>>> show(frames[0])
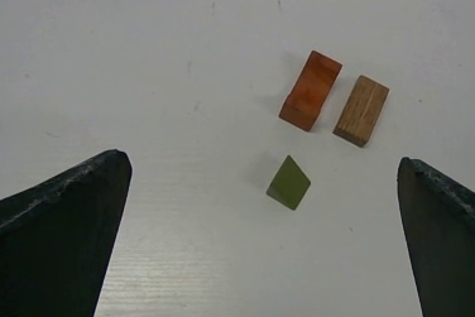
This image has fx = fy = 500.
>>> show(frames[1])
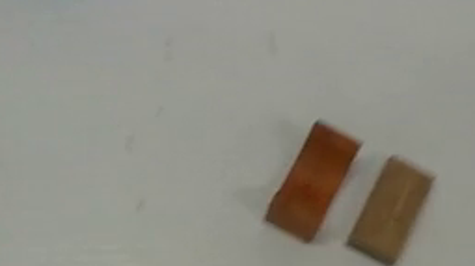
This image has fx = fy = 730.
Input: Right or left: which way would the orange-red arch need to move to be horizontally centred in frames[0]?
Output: Left.
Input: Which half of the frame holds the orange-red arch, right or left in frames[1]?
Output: Right.
